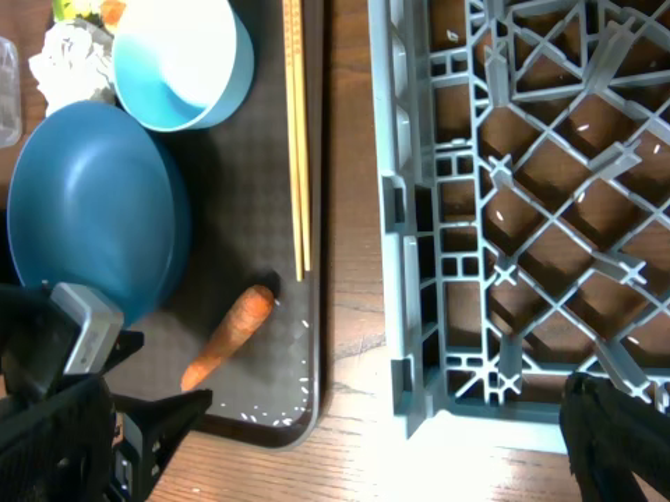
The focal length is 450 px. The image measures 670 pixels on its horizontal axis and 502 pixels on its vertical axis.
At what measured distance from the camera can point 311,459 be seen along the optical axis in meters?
0.37

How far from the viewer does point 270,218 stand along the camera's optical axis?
37.1 cm

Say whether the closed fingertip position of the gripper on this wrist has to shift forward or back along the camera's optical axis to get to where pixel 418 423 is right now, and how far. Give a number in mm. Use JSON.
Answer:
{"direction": "forward", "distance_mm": 160}

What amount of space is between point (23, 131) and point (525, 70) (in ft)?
1.61

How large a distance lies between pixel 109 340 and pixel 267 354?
5.48 inches

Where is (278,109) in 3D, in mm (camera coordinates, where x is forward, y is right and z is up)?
(363, -46, 114)

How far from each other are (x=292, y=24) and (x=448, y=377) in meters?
0.29

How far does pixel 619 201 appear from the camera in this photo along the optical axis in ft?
0.92

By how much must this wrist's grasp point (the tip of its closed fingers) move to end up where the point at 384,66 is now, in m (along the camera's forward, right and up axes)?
(0.135, 0.027, 0.129)

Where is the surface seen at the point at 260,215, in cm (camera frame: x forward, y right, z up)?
(37.4, -6.2, 2.9)

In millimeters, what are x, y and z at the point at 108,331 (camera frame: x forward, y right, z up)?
(262, -133, -47)

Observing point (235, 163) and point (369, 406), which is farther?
point (235, 163)

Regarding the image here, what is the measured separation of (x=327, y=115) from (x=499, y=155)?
0.13 m

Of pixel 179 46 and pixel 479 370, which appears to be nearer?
pixel 479 370

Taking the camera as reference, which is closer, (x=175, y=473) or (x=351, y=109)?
(x=351, y=109)

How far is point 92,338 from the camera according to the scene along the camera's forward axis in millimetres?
256

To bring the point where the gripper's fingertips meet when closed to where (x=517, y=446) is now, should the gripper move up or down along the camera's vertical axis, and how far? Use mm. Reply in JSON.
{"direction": "down", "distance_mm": 89}

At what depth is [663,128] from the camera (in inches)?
10.14

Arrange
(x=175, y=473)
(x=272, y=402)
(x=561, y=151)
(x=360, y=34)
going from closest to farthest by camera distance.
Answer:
(x=561, y=151) < (x=360, y=34) < (x=272, y=402) < (x=175, y=473)

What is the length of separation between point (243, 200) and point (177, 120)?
0.09m

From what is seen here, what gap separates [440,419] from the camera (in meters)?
0.31

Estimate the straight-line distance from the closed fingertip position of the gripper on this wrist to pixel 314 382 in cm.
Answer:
26.7

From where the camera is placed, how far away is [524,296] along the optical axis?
11.98 inches

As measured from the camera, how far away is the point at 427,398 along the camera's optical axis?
27.5 centimetres

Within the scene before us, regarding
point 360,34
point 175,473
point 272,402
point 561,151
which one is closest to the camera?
point 561,151

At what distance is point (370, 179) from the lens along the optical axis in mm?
339

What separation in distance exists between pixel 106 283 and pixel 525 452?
39.0cm
